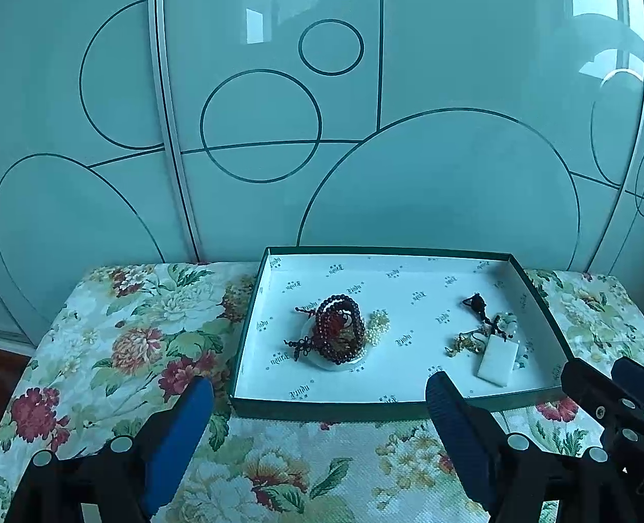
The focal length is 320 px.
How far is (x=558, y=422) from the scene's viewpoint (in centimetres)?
21.3

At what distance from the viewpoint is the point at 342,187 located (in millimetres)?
403

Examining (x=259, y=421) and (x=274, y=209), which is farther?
(x=274, y=209)

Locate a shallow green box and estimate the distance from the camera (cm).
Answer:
(327, 409), 21.9 cm

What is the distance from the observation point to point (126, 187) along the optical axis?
39.4 centimetres

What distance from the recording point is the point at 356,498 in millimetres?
182

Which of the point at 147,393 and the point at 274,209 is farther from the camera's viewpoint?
the point at 274,209

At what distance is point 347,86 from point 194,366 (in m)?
0.35

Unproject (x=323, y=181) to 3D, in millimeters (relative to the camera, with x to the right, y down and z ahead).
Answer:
(2, -104, 398)

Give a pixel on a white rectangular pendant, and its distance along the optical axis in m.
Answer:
[497,360], 0.271 m

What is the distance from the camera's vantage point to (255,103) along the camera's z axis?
0.34 meters

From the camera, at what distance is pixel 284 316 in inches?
13.20

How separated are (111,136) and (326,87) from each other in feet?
0.98

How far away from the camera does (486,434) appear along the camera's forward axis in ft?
0.23

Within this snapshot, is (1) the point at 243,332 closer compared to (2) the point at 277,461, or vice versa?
(2) the point at 277,461

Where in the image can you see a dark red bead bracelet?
(340,330)

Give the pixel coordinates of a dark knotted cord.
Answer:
(478, 305)

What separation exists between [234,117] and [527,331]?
17.13 inches

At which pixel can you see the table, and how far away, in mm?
(295,491), 187 mm

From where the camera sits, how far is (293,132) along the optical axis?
361 mm

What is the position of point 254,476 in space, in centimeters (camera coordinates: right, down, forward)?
(-5.2, 16.3, 19.5)

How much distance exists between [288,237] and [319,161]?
0.396ft
